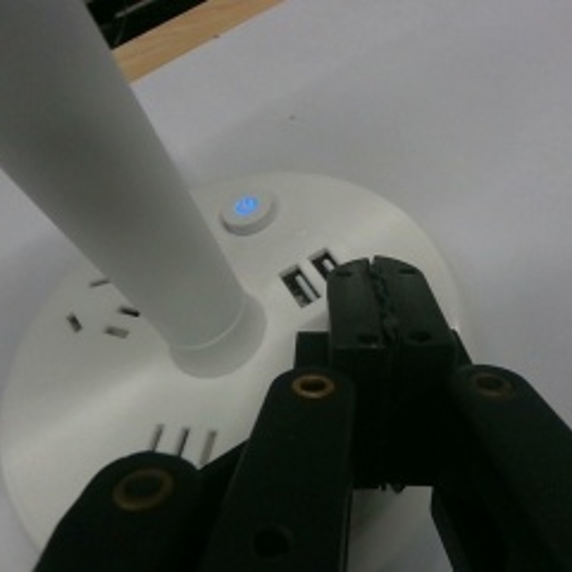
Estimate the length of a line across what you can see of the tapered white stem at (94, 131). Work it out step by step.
Actual size: about 2.2 cm
Endpoints: (28, 194), (134, 94)
Size in the image = sqrt((134 - 28)^2 + (194 - 94)^2) = 146 px
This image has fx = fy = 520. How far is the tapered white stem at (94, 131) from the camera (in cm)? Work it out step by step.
Depth = focal length * actual size / size in the image = 520 * 2.2 / 146 = 7.8 cm
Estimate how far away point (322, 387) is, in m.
0.07
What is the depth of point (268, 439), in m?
0.06
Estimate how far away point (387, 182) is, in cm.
18.8
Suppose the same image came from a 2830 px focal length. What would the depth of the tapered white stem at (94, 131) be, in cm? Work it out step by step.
Depth = focal length * actual size / size in the image = 2830 * 2.2 / 146 = 42.6 cm
